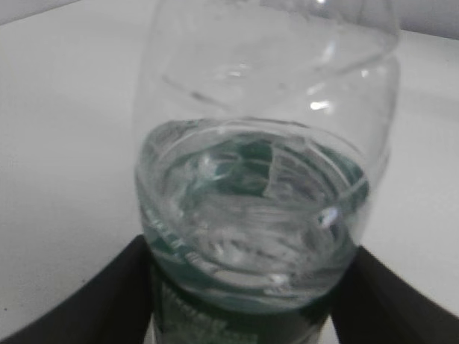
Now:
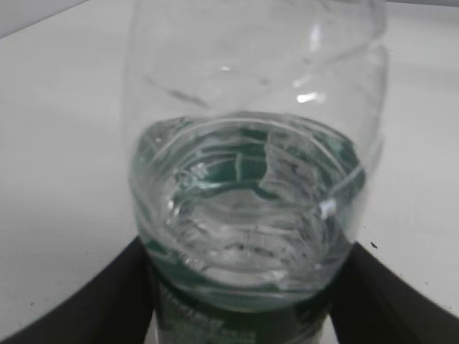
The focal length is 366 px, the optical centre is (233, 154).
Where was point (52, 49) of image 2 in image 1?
[61, 37]
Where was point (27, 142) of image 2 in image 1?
[27, 127]
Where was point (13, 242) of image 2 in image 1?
[4, 226]
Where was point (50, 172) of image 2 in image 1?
[48, 158]
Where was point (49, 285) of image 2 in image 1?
[38, 273]
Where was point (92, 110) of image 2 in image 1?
[96, 102]
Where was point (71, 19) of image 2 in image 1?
[82, 10]
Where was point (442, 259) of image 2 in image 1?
[434, 285]
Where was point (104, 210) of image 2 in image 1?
[100, 203]
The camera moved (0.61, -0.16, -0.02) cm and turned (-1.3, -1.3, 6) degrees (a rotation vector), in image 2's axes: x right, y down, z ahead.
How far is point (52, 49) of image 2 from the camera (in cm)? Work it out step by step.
In image 1: (61, 37)
Lens distortion: small
Corrected for the turn = (61, 37) rotated by (1.3, 1.3, -6) degrees = (58, 47)
Disparity in x = 58 - 52 = 6 px, too small to triangulate
Depth: about 37.2 cm
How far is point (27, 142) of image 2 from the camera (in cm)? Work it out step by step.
In image 1: (27, 127)
Lens distortion: small
Corrected for the turn = (27, 127) rotated by (1.3, 1.3, -6) degrees = (35, 140)
Disparity in x = 35 - 27 = 8 px, too small to triangulate
Depth: about 24.6 cm
